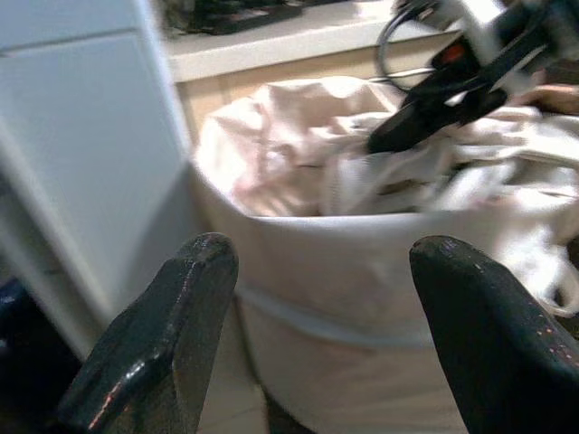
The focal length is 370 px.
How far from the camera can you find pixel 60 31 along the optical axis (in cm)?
25.5

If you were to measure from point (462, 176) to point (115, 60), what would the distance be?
0.280 meters

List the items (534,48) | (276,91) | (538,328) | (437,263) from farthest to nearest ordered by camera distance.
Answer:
(276,91), (534,48), (437,263), (538,328)

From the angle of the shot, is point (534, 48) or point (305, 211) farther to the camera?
point (305, 211)

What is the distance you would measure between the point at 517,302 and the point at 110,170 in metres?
0.322

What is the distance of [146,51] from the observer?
282 mm

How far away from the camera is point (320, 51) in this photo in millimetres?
600

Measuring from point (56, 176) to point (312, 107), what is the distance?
1.027 ft

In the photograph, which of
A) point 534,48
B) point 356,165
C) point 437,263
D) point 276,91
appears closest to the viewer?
point 437,263

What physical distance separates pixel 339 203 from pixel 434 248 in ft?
0.639

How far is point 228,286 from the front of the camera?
94mm

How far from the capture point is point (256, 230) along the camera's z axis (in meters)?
0.243

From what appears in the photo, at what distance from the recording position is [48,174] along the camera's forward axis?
0.296 meters

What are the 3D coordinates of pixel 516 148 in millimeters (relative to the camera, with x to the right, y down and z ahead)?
(177, -54, 290)

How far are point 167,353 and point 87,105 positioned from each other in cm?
28.5

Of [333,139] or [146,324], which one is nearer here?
[146,324]

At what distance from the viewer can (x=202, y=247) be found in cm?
8.5

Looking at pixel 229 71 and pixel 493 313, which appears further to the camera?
pixel 229 71

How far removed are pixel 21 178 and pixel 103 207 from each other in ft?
0.210

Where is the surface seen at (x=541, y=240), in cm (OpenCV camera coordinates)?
(18.6, 1.8, 27.4)

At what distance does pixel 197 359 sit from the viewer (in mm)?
71

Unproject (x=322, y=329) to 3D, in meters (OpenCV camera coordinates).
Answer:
(0.022, 0.084, 0.275)

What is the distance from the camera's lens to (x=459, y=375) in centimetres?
7.9
